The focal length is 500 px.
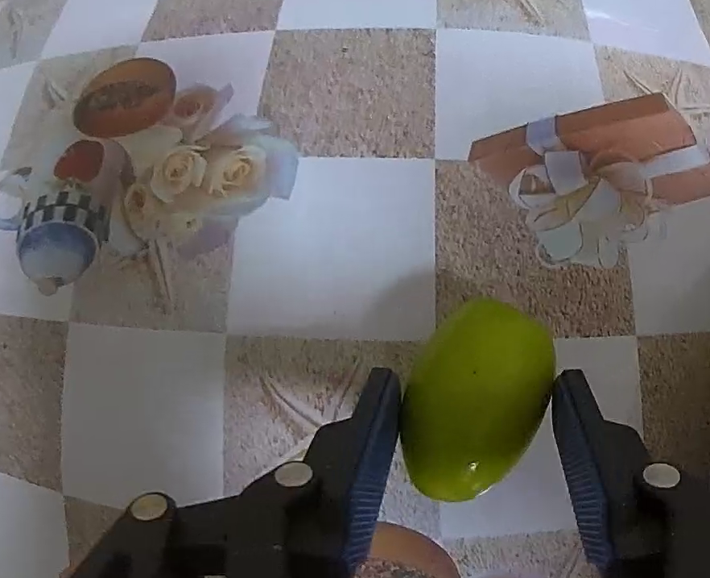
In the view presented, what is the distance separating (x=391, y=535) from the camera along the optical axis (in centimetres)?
13.4

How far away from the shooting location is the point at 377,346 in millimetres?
149

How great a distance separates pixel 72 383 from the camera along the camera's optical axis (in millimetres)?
155

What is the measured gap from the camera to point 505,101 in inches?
6.48

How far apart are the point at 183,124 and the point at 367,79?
72mm

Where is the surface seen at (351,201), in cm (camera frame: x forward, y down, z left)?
(16.1, -2.8, 0.2)

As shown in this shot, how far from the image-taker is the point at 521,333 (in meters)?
0.117

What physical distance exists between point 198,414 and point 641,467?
0.125 metres

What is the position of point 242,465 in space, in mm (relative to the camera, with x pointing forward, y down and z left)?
(144, 54, 36)

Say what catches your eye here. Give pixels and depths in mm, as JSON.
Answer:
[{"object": "checkered tablecloth", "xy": [350, 88], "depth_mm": 172}, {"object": "smooth green oval fruit", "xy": [477, 400], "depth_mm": 109}]

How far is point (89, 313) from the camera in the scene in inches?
6.32

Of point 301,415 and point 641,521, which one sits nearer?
point 641,521

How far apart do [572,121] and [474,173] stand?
4.5 centimetres

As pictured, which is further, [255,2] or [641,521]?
[255,2]

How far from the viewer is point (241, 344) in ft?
0.502

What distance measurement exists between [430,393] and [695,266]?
110 mm

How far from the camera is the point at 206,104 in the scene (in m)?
0.177

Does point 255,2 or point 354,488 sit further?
point 255,2
